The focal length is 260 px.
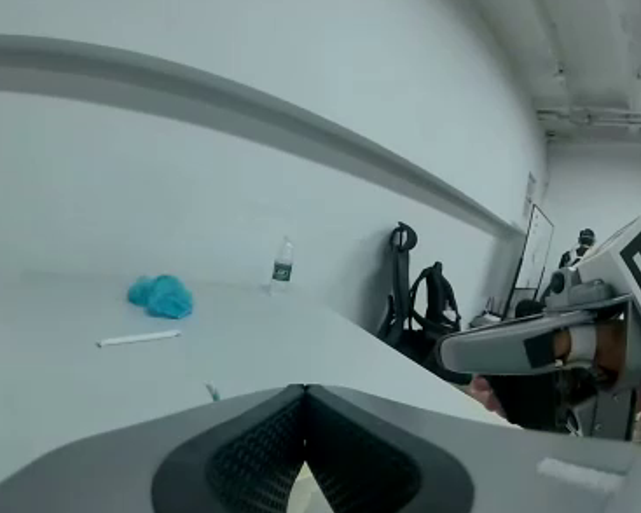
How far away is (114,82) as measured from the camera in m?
0.66

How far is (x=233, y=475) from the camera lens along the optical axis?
0.06 m

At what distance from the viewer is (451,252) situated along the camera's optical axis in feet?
6.85

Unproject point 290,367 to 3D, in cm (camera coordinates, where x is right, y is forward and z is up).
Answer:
(-5.9, 50.8, -22.6)

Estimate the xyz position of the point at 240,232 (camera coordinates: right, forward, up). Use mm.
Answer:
(-328, 1044, 98)

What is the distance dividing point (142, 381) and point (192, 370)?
0.298 feet

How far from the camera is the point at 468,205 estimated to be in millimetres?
2074

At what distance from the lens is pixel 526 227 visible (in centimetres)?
294.4

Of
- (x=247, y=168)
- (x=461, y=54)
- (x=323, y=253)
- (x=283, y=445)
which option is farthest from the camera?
(x=461, y=54)

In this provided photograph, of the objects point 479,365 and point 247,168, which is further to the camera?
point 247,168

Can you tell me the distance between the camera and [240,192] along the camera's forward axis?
1.01m

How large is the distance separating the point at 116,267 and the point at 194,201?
37.9cm

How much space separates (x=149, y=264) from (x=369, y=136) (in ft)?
3.57

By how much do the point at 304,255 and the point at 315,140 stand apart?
1.775ft

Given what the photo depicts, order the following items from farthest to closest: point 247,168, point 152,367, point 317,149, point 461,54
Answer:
point 461,54, point 317,149, point 247,168, point 152,367

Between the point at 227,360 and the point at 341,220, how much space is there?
0.99 metres

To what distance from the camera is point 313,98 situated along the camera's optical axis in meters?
0.97

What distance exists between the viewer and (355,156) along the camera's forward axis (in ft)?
4.29

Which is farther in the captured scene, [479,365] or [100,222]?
[100,222]

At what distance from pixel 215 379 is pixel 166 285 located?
0.32 metres

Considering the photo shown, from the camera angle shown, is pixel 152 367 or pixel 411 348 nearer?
pixel 152 367

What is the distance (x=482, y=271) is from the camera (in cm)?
261.8

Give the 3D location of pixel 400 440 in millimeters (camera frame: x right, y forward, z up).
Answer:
(22, 61, -49)
